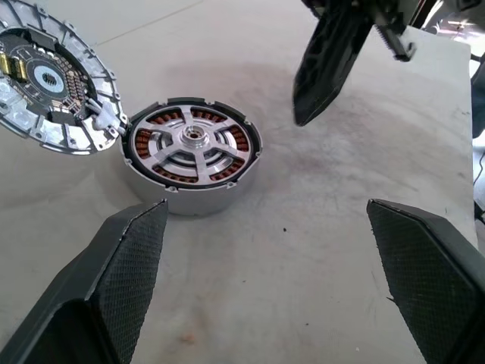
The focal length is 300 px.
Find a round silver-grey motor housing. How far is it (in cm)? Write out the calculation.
Location: (192, 151)
Edge pixels: (124, 156), (260, 156)
Size in pixels = 260 − 124 = 136 px
Physical size ≈ 9.2 cm
Depth = focal length × physical size / size in pixels = 300 × 9.2 / 136 = 20.3 cm
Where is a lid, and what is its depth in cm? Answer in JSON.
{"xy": [59, 96], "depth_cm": 15.4}
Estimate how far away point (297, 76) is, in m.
0.186
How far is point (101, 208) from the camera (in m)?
0.197
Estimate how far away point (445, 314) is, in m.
0.064
